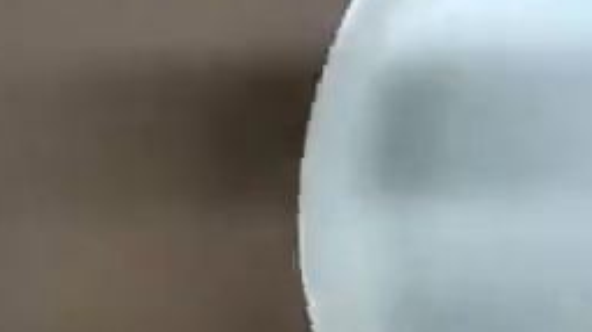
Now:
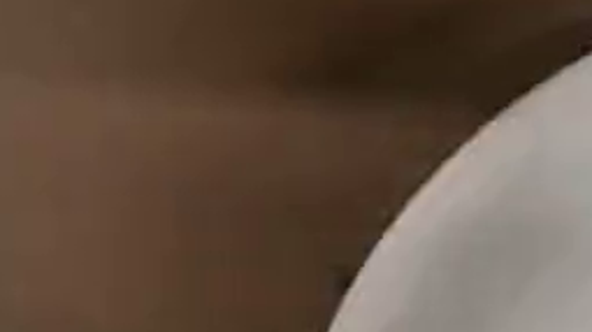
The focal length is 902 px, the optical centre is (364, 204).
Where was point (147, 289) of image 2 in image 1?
[180, 280]
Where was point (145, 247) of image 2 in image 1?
[173, 236]
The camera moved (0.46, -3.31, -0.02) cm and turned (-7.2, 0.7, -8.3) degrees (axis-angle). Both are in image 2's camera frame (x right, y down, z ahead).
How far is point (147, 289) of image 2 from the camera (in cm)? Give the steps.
Same point in image 1: (180, 280)
Lens distortion: small
With the camera's turn undone = (180, 280) rotated by (7.2, -0.7, 8.3) degrees = (168, 139)
Parallax in y = 139 − 289 = -150 px
Pixels from centre = 139 − 204 = -65 px
Depth = (focal length × move down − pixels from centre × move ahead) ÷ parallax = (902 × (-3.31) − (-65) × (-0.02)) ÷ (-150) = (-2985.62 − 1.3) ÷ (-150) = -2986.92 ÷ (-150) = 19.9 cm
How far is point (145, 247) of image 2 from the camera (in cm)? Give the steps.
Same point in image 1: (173, 236)
Lens distortion: small
With the camera's turn undone = (173, 236) rotated by (7.2, -0.7, 8.3) degrees = (166, 94)
Parallax in y = 94 − 247 = -153 px
Pixels from centre = 94 − 204 = -110 px
Depth = (focal length × move down − pixels from centre × move ahead) ÷ parallax = (902 × (-3.31) − (-110) × (-0.02)) ÷ (-153) = (-2985.62 − 2.2) ÷ (-153) = -2987.82 ÷ (-153) = 19.5 cm
